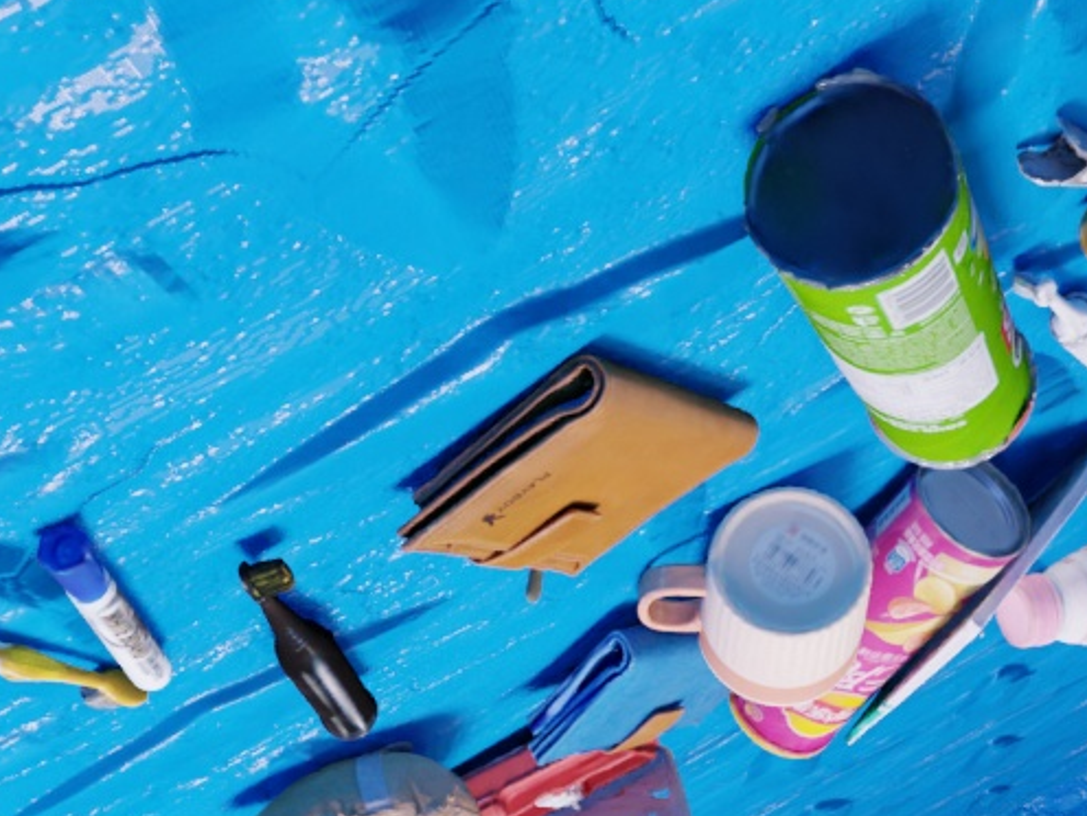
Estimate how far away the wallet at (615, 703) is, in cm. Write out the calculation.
Opposite edges: (528, 748), (726, 690)
True size parallel to the image plane ~ 11.2 cm
Apparent size = sqrt((726 - 528)**2 + (748 - 690)**2) = 206 px
Focal length ~ 2010 px
Distance = focal length * true size / apparent size = 2010 * 11.2 / 206 = 109.3 cm
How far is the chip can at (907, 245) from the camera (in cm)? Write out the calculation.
Opposite edges: (788, 100), (1011, 443)
True size parallel to the image plane ~ 14.5 cm
Apparent size = sqrt((1011 - 788)**2 + (443 - 100)**2) = 409 px
Distance = focal length * true size / apparent size = 2010 * 14.5 / 409 = 71.3 cm
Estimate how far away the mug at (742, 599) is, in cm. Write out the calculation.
Opposite edges: (637, 598), (868, 598)
True size parallel to the image plane ~ 11.4 cm
Apparent size = 868 - 637 = 231 px
Distance = focal length * true size / apparent size = 2010 * 11.4 / 231 = 99.2 cm
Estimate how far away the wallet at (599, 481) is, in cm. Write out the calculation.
Opposite edges: (401, 549), (756, 424)
True size parallel to the image plane ~ 14.6 cm
Apparent size = sqrt((756 - 401)**2 + (549 - 424)**2) = 376 px
Distance = focal length * true size / apparent size = 2010 * 14.6 / 376 = 78.0 cm
